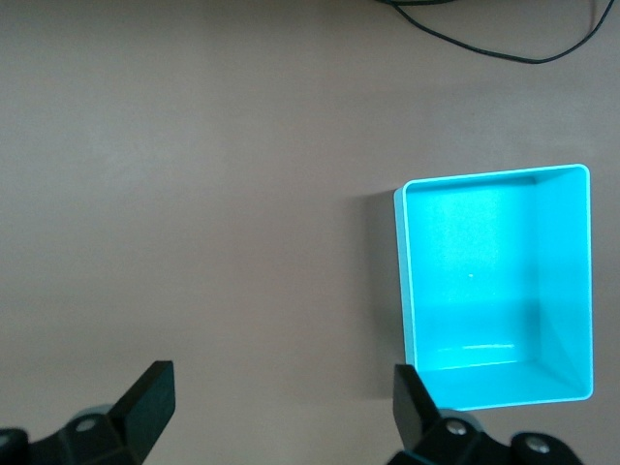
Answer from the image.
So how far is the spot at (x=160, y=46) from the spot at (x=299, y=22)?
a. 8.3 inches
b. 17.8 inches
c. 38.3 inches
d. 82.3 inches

a.

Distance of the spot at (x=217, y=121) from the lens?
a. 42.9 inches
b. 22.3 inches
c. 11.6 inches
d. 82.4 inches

b.

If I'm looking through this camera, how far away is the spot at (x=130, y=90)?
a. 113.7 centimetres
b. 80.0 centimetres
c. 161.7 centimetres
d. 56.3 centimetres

d.

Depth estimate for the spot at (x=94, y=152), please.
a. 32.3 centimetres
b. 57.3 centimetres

b.

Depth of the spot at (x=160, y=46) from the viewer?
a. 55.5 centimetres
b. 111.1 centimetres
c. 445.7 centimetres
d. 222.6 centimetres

a.

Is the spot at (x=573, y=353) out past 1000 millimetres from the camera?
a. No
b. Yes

a.

